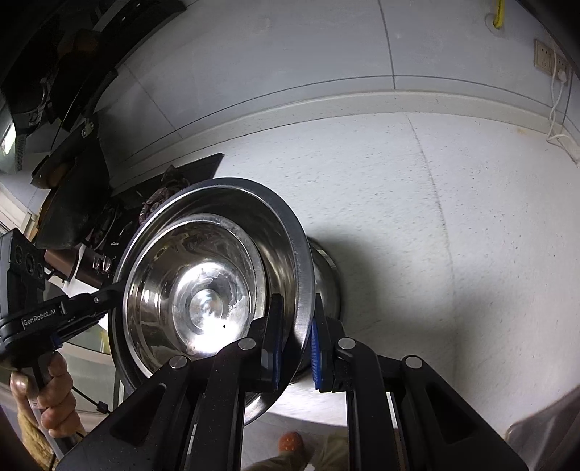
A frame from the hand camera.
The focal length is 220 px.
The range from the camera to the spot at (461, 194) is 26cm.
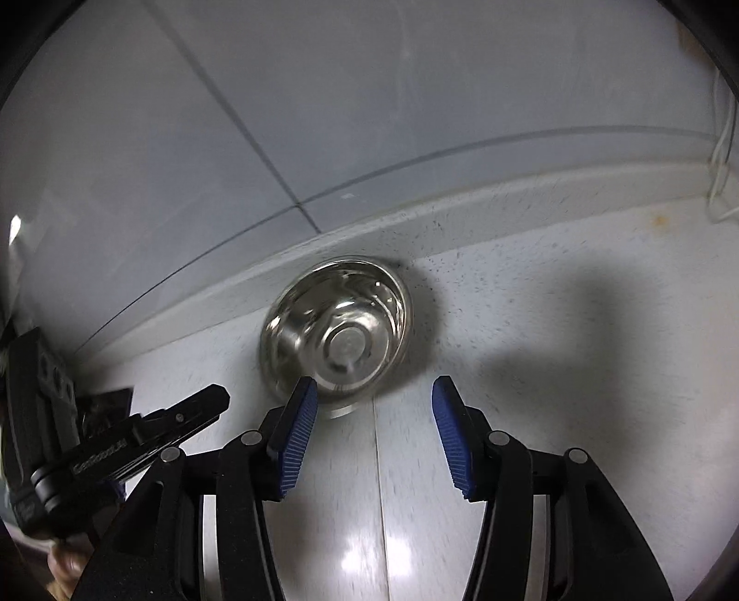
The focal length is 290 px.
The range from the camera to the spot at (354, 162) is 21cm.
